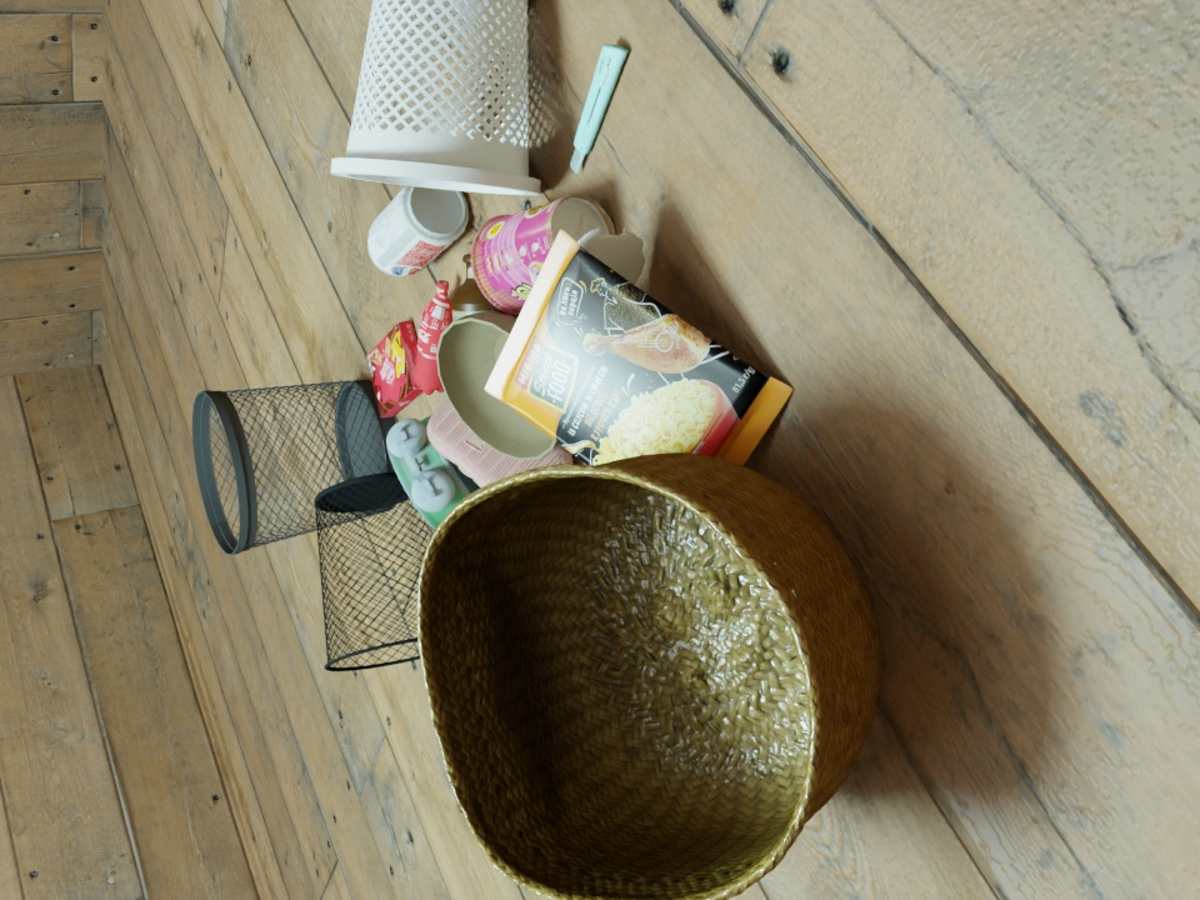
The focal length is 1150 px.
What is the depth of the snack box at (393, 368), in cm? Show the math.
Edge pixels: (391, 328), (395, 416)
Physical size parallel to the image plane ≈ 11.1 cm
Apparent size = sqrt((395 - 391)^2 + (416 - 328)^2) = 88 px
Depth = focal length * physical size / apparent size = 1150 * 11.1 / 88 = 145.1 cm
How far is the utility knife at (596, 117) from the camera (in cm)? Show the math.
Edge pixels: (617, 44), (570, 169)
Physical size parallel to the image plane ≈ 11.5 cm
Apparent size = sqrt((617 - 570)^2 + (169 - 44)^2) = 134 px
Depth = focal length * physical size / apparent size = 1150 * 11.5 / 134 = 98.7 cm
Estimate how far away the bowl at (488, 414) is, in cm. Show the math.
Edge pixels: (470, 315), (519, 459)
Physical size parallel to the image plane ≈ 14.5 cm
Apparent size = sqrt((519 - 470)^2 + (459 - 315)^2) = 152 px
Depth = focal length * physical size / apparent size = 1150 * 14.5 / 152 = 109.7 cm
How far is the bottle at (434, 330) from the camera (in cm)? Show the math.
Edge pixels: (440, 280), (423, 394)
Physical size parallel to the image plane ≈ 13.2 cm
Apparent size = sqrt((440 - 423)^2 + (394 - 280)^2) = 115 px
Depth = focal length * physical size / apparent size = 1150 * 13.2 / 115 = 132.0 cm
